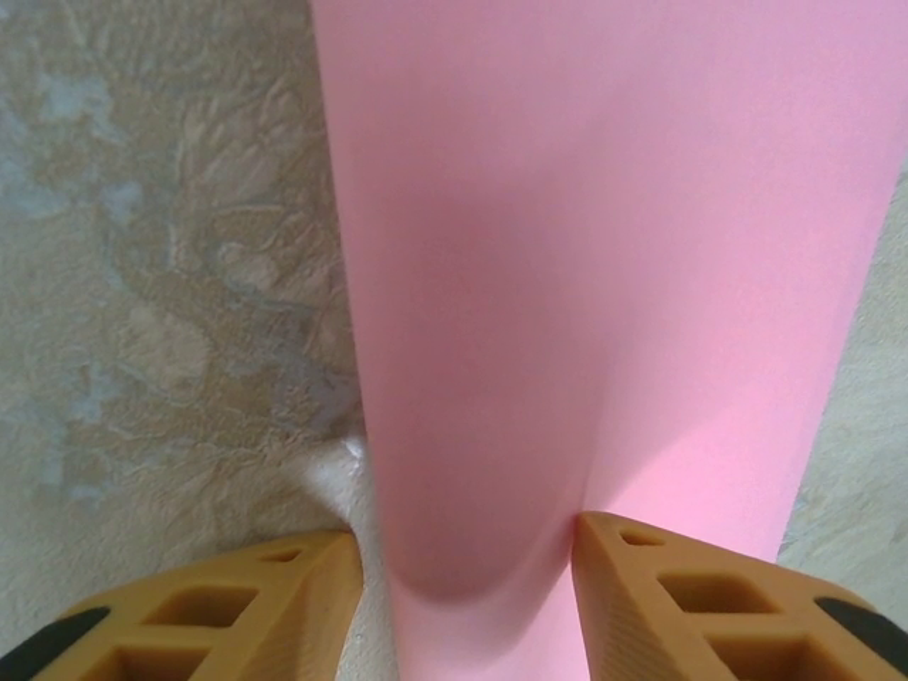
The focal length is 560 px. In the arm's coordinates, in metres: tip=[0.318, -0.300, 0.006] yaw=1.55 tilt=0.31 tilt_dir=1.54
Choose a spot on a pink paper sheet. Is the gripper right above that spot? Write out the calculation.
Pink paper sheet: at (613, 206)
Spot straight below the gripper: (453, 538)
Error right in the picture ≈ 0.018 m
Error up in the picture ≈ 0.057 m
Picture right, in the arm's axes = (cos(yaw), sin(yaw)) = (cos(1.55), sin(1.55)) = (0.021, 1.000)
Picture up, in the arm's axes = (-sin(yaw), cos(yaw)) = (-1.000, 0.021)
Move = error right × picture right + error up × picture up = 0.018 × (0.021, 1.000) + 0.057 × (-1.000, 0.021) = (-0.057, 0.019) m
Goal = tip + move = (0.318, -0.300) + (-0.057, 0.019) = (0.261, -0.281) m
Length of the move = √((-0.057)² + 0.019²) = 0.060 m
Lined up (within 0.02 m)? 0.060 ≥ 0.02, so no
